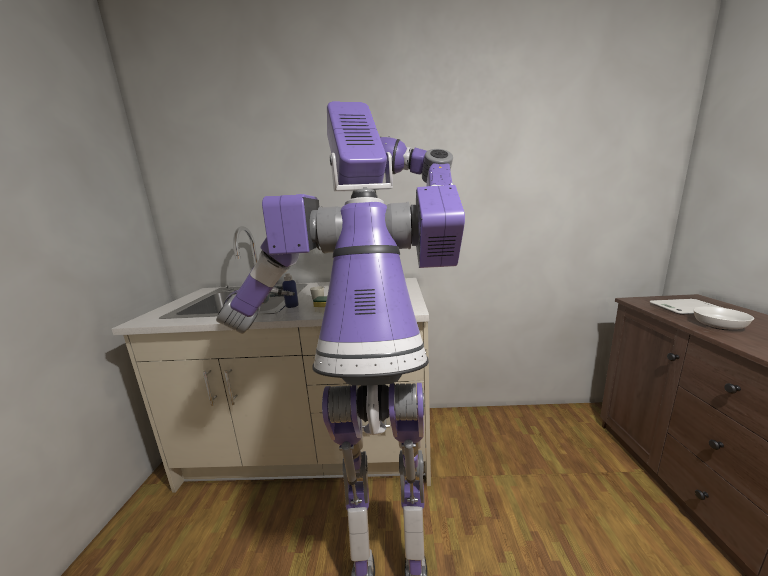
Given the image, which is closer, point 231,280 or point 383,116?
point 383,116

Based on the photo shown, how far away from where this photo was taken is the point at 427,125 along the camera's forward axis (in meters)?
1.57

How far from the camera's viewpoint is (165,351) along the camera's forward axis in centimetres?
130.1

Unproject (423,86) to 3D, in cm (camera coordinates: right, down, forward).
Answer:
(20.0, -102.0, 152.0)

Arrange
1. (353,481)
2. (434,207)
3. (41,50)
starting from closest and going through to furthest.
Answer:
(434,207) → (353,481) → (41,50)

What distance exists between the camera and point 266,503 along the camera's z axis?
1430 mm

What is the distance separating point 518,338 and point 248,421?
1576 millimetres

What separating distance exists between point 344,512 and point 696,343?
5.335 feet

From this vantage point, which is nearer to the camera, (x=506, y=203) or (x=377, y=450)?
(x=377, y=450)

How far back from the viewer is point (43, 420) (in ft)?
3.78

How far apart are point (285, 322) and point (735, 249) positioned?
2059 mm

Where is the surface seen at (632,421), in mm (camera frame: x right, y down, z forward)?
(1262, 678, 1525)

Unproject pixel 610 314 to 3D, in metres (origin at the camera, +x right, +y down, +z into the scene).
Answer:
(1.375, 0.161, 1.823)

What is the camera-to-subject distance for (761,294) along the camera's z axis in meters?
1.30

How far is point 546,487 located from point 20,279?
2.35 meters

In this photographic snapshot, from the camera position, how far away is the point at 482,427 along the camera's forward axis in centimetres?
182.8

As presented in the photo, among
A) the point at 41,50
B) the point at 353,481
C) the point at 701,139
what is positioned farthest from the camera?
the point at 701,139

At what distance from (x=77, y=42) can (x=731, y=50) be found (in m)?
2.96

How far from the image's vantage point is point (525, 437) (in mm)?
1733

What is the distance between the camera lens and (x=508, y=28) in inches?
56.99

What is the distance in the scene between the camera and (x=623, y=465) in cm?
152.0

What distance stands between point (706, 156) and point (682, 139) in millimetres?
143
